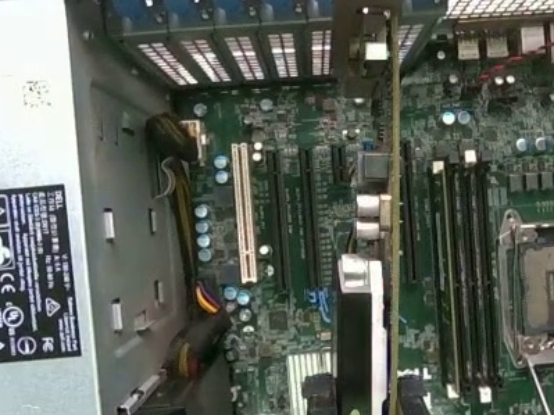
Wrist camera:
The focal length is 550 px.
Depth reading at point 432,256, in cm? Round it. Number only.
Answer: 34
Could you estimate how far point 475,158 is from the camera, in cm? Round it. Number only.
Answer: 32
Not the pixel distance, the real one: how far is point 217,170 from point 11,82, in cm? Round it. Number only.
Answer: 15
Give me the depth of point 11,82. Report lengths in cm. Round it. Number only.
Answer: 21
nearer the camera? point 217,170 or point 321,2
Answer: point 321,2
i need the depth for point 465,131
Report lengths in cm. Round it. Number only.
Answer: 34
